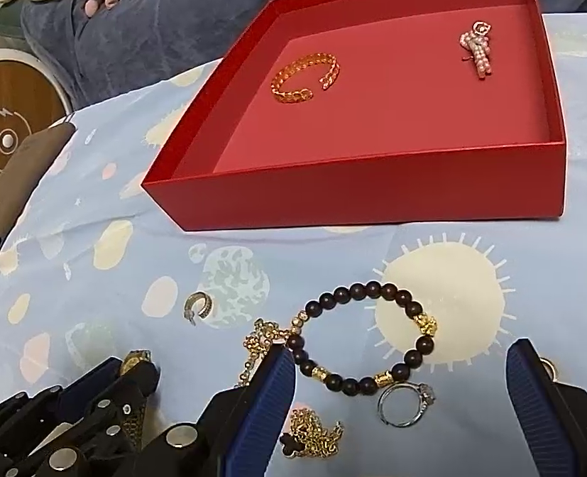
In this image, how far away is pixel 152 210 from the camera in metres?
0.33

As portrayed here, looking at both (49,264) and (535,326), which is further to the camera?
(49,264)

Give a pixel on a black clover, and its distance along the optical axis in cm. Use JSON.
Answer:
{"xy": [312, 436], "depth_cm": 17.9}

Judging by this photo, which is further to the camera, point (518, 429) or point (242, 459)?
point (518, 429)

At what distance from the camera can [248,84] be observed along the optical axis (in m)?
0.36

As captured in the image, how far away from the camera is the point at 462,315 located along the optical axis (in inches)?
7.12

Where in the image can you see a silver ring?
(401, 404)

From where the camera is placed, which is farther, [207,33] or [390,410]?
[207,33]

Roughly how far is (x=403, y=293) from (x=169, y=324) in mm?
142

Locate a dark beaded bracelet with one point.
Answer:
(368, 289)

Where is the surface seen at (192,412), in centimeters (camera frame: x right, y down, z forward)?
(-5.6, 8.9, 21.3)

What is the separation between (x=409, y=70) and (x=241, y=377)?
23.9 cm

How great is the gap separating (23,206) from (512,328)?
54.1cm

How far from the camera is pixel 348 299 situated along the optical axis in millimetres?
211

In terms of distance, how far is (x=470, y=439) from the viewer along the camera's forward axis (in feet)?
0.49

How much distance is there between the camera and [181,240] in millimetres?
291

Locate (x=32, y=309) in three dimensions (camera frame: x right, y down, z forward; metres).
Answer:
(-0.240, 0.062, 0.340)

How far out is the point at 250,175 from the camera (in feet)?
0.73

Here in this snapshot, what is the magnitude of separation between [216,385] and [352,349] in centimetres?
7.5

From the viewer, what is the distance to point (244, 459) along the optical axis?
0.267 feet
